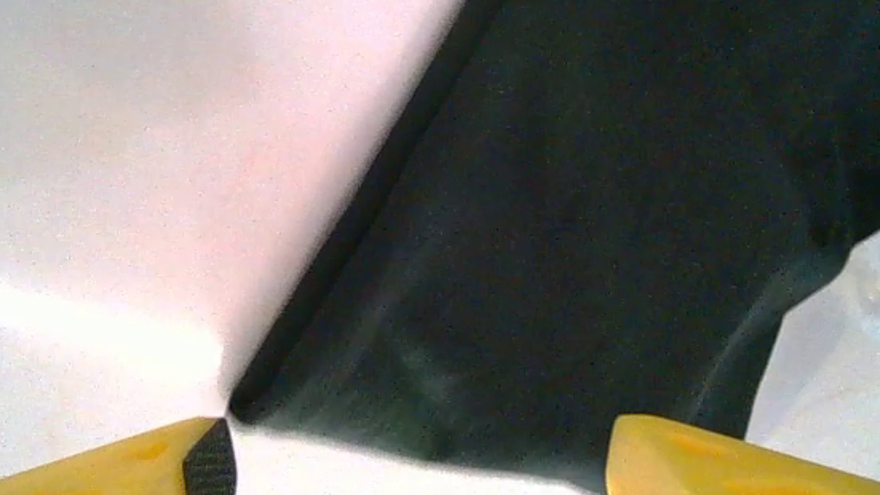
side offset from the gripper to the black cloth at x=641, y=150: Right by 7.7 cm
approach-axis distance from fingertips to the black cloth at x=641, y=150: 13.5 cm
